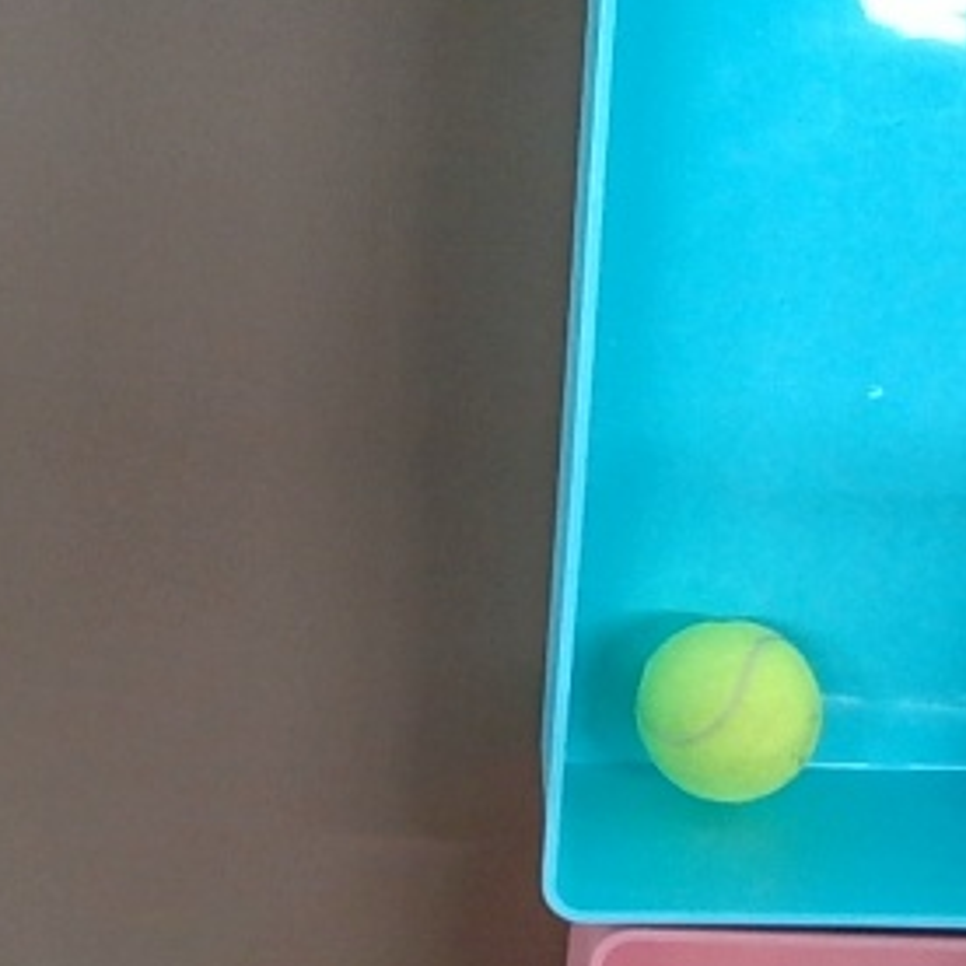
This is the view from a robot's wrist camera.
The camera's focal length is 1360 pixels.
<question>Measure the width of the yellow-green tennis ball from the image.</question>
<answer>Looks like 6.4 centimeters.</answer>
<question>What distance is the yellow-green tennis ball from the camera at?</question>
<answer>Its depth is about 47.6 centimeters.</answer>
